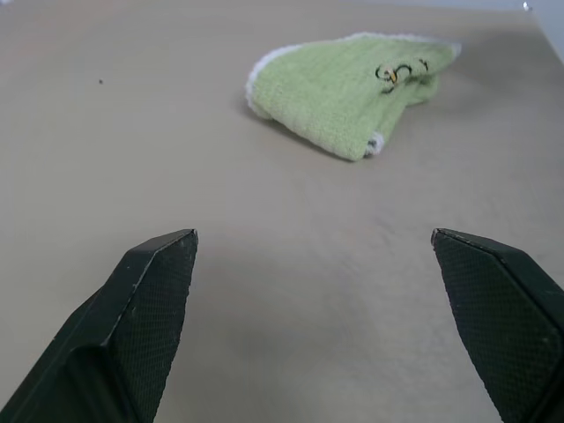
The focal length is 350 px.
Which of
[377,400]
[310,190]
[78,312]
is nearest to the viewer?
[78,312]

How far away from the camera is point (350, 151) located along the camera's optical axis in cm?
24.0

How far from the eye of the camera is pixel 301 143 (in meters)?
0.260

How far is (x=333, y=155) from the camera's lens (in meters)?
0.250

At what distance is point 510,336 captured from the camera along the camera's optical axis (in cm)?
6.8

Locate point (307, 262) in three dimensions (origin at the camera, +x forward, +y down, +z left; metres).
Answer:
(0.186, 0.026, -0.014)

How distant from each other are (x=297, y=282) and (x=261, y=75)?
0.164 m

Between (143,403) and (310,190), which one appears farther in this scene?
(310,190)

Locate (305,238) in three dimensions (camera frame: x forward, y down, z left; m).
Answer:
(0.198, 0.015, -0.013)

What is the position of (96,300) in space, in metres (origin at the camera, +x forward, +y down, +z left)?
(0.064, 0.016, 0.035)

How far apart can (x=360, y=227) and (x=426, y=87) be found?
157mm

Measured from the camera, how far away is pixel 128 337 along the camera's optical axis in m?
0.061

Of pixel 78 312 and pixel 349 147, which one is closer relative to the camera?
pixel 78 312

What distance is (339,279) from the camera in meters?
0.180

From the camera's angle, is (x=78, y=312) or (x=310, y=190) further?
(x=310, y=190)

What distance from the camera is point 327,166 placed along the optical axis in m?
0.241

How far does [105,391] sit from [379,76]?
0.256 metres

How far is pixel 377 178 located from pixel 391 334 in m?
0.110

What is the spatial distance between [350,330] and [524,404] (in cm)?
9.9

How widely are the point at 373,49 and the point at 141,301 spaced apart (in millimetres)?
274

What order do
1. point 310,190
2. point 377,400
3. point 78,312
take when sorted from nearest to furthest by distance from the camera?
point 78,312 → point 377,400 → point 310,190

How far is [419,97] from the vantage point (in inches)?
11.22

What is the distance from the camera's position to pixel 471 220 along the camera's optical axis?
0.212 meters
